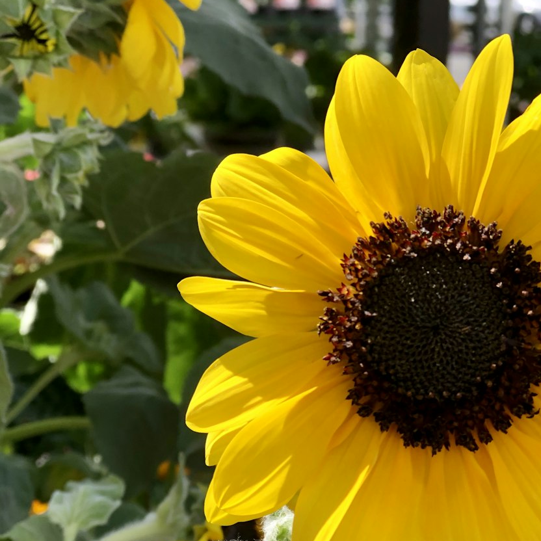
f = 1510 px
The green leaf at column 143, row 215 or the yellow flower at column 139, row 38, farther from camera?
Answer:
The green leaf
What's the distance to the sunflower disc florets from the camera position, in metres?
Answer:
0.421 metres
